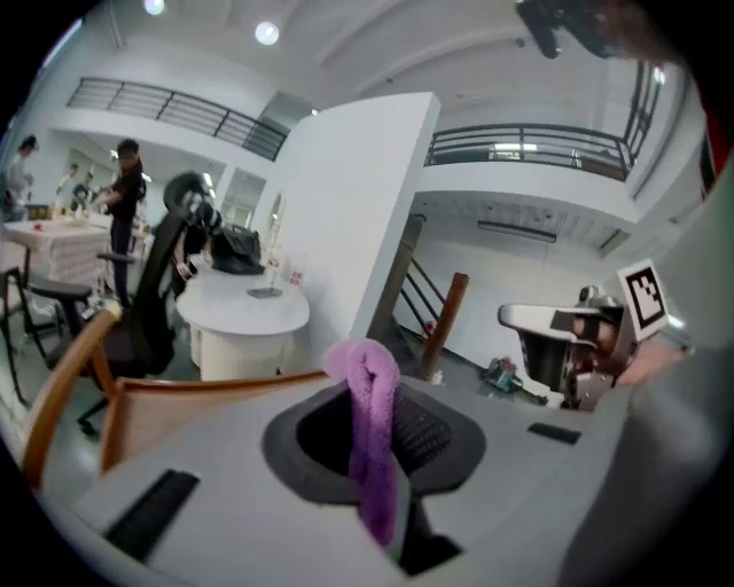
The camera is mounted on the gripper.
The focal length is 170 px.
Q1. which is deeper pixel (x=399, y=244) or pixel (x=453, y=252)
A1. Pixel (x=453, y=252).

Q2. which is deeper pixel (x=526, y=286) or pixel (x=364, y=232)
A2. Pixel (x=526, y=286).

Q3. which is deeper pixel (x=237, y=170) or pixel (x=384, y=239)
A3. Pixel (x=237, y=170).

